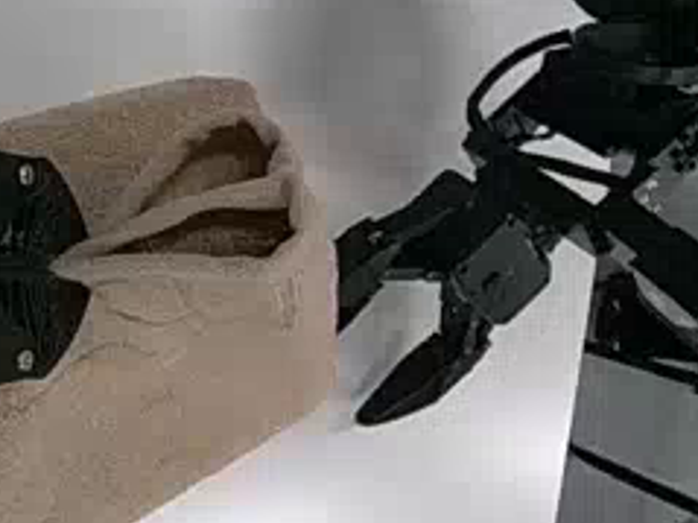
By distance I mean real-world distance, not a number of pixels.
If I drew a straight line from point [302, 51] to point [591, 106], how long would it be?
around 15.9cm

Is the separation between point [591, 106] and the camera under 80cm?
yes

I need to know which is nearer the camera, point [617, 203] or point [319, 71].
point [617, 203]

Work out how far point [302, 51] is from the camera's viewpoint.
around 36.1cm

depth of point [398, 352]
around 44.5cm

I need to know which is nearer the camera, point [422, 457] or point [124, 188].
point [124, 188]

